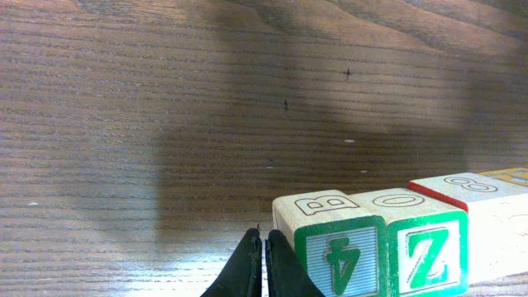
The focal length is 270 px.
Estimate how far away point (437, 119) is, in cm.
15.0
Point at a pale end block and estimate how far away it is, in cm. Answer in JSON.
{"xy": [334, 231], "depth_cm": 8.0}
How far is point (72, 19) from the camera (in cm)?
11.5
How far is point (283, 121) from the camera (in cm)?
13.2
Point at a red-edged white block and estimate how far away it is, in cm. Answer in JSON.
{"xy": [492, 198], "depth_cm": 8.9}
